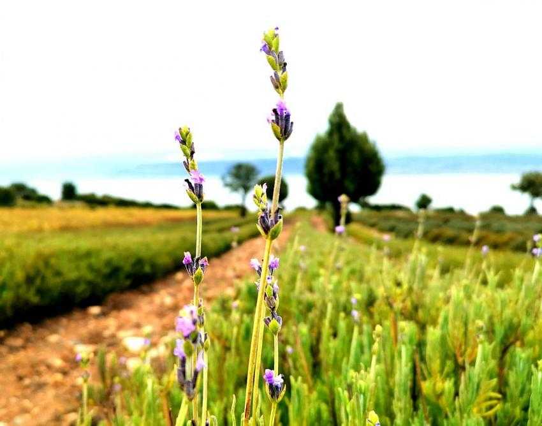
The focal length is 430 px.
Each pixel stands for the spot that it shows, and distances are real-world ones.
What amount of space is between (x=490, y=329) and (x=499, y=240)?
14.0 metres

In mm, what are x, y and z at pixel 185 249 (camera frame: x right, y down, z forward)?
(-2200, 941, 10906)

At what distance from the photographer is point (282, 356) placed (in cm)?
218

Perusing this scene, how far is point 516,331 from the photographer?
197 cm

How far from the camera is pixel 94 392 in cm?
226

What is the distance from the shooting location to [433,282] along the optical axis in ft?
10.6

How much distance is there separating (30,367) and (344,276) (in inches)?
133

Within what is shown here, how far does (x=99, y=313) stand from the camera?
6.44m

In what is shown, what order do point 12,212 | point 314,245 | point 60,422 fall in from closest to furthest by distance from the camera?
point 60,422
point 314,245
point 12,212

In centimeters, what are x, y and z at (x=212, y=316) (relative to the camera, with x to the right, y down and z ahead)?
(-37, 66, 269)

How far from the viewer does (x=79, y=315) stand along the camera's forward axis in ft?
20.5

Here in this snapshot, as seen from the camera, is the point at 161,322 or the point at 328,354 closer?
the point at 328,354

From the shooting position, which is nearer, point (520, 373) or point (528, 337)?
point (520, 373)

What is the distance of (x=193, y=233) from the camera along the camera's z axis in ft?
53.1

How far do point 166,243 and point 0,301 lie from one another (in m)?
5.24

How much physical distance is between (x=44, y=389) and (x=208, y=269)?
6848 millimetres

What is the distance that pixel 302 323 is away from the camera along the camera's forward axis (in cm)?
233

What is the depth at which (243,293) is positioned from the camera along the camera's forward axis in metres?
3.51

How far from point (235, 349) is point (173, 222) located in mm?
26192

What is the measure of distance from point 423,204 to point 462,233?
33765 mm

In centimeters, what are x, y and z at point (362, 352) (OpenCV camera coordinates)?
(43, 66, 201)

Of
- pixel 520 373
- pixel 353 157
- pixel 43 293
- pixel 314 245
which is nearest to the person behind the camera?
pixel 520 373

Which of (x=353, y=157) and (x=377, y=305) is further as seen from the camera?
(x=353, y=157)
